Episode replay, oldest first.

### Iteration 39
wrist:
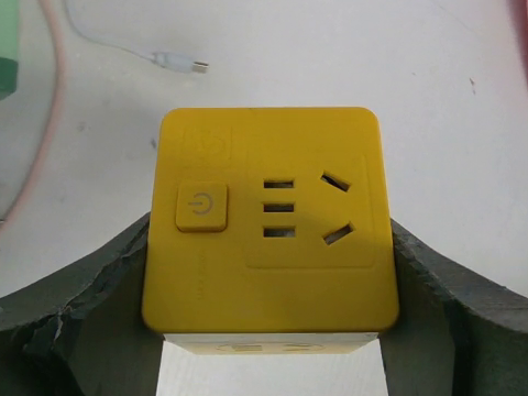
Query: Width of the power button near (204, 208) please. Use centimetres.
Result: 1.2

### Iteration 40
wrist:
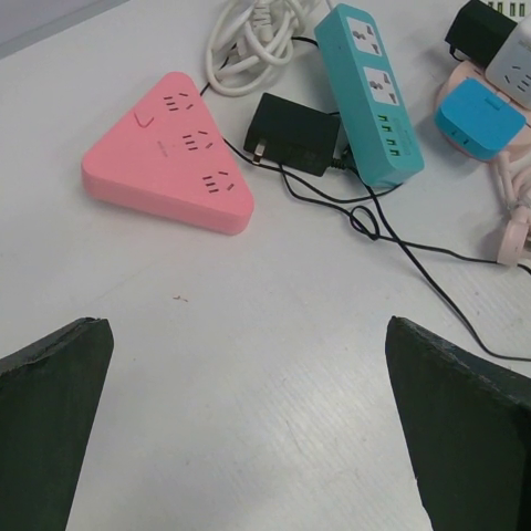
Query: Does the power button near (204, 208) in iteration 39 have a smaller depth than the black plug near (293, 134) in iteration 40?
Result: yes
